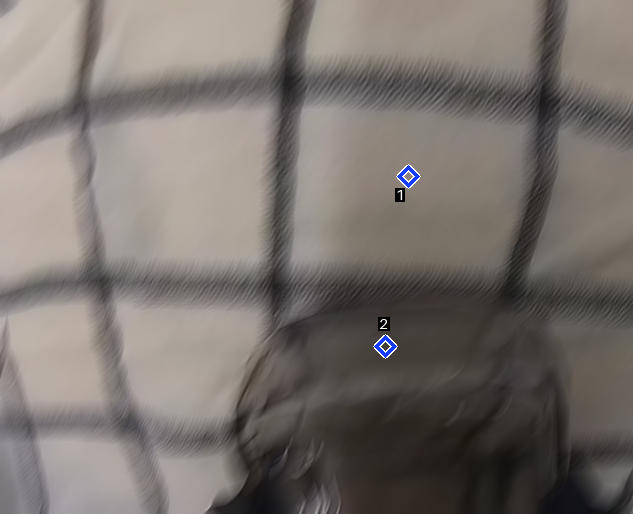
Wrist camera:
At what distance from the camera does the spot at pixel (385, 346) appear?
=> 0.08 meters
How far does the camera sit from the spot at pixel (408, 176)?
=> 0.09 meters
